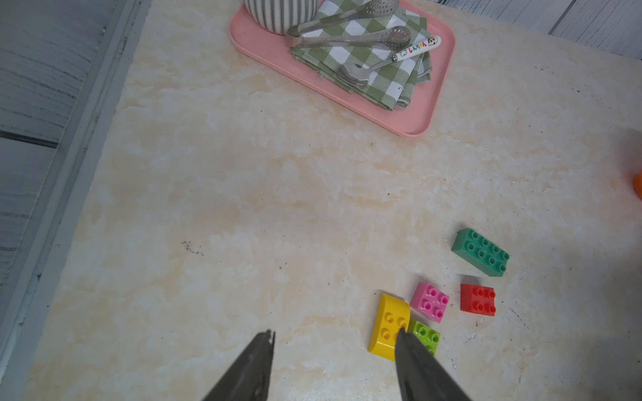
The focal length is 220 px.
1. Let me know the depth of pixel (169, 141).
Around 265 mm
2. Let me know the depth of the yellow brick at (389, 324).
Around 245 mm
3. Let me know the depth of pixel (549, 243).
Around 321 mm
4. Let me know the depth of pixel (580, 290).
Around 313 mm
5. Let me know the depth of pixel (332, 337).
Around 250 mm
6. Let me know the depth of pixel (496, 221).
Around 314 mm
7. How far back from the lens is pixel (354, 283)?
Around 266 mm
